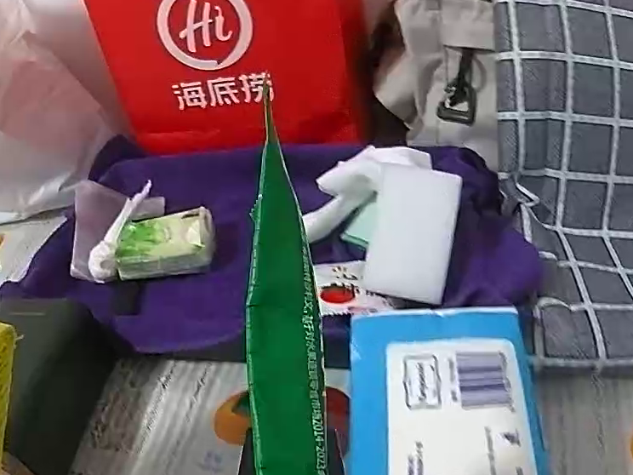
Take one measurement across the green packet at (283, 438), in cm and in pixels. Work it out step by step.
Actual size ~ 1.3 cm
Edge pixels: (251, 442), (328, 434)
Apparent size = sqrt((328 - 251)**2 + (442 - 434)**2) = 77 px
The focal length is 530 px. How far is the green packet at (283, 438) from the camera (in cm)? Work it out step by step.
Depth = focal length * actual size / apparent size = 530 * 1.3 / 77 = 8.9 cm
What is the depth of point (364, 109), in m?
0.450
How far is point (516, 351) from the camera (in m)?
0.238
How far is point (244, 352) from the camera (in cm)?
32.0
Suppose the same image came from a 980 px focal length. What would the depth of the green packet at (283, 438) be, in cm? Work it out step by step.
Depth = focal length * actual size / apparent size = 980 * 1.3 / 77 = 16.5 cm
